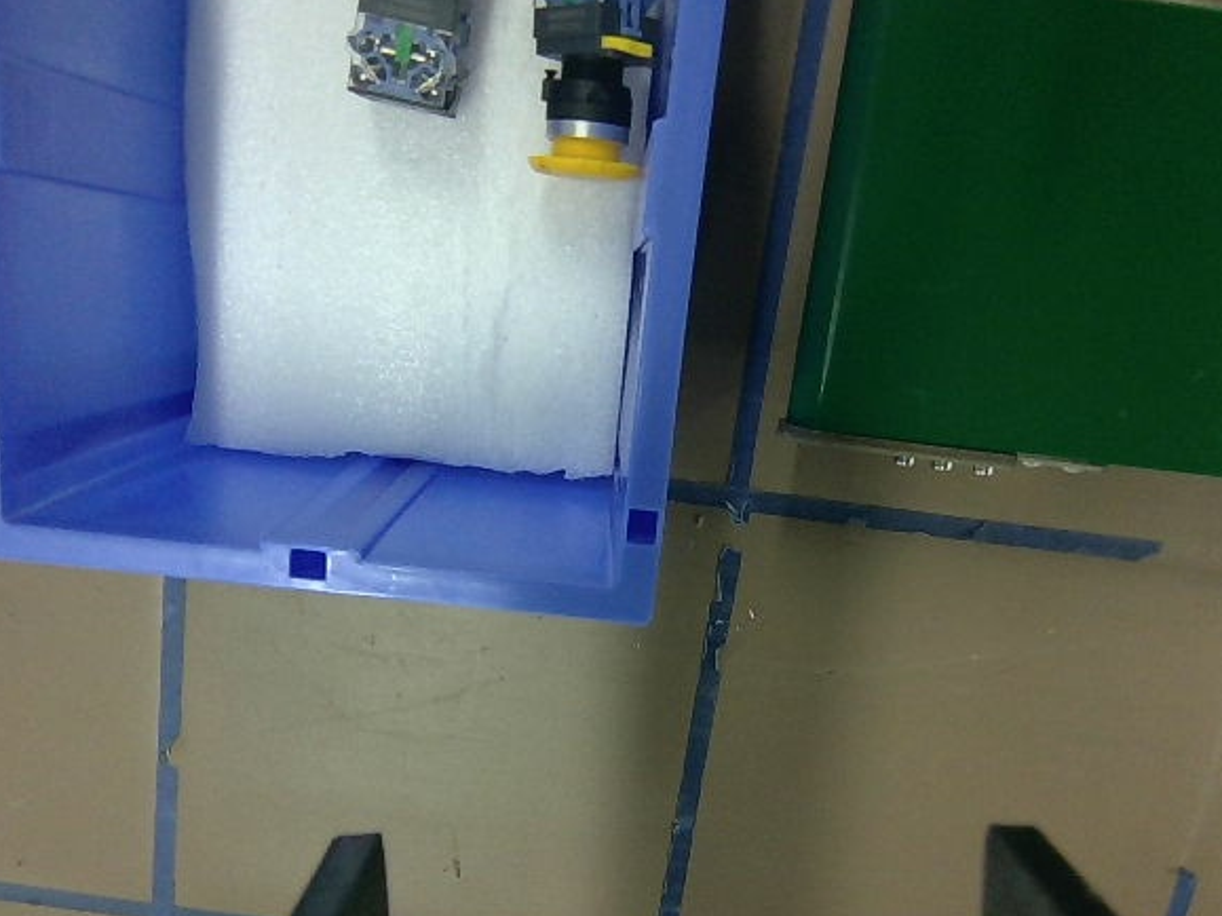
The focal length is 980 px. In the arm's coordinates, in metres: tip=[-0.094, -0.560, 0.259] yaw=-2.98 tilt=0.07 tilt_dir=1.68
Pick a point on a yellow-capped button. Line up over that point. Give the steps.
Yellow-capped button: pixel (587, 96)
Where the gripper would land: (648, 618)
Error right in the image ≈ -0.015 m
Error up in the image ≈ 0.161 m
Image right, in the arm's axes = (cos(yaw), sin(yaw)) = (cos(-2.98), sin(-2.98)) = (-0.987, -0.161)
Image up, in the arm's axes = (-sin(yaw), cos(yaw)) = (0.161, -0.987)
Move = error right · image right + error up · image up = -0.015 · (-0.987, -0.161) + 0.161 · (0.161, -0.987) = (0.041, -0.156) m
New position = tip + move = (-0.094, -0.560) + (0.041, -0.156) = (-0.053, -0.716) m
Length of the move = √(0.041² + (-0.156)²) = 0.161 m
Lined up before moving (within 0.02 m)? 0.161 ≥ 0.02, so no
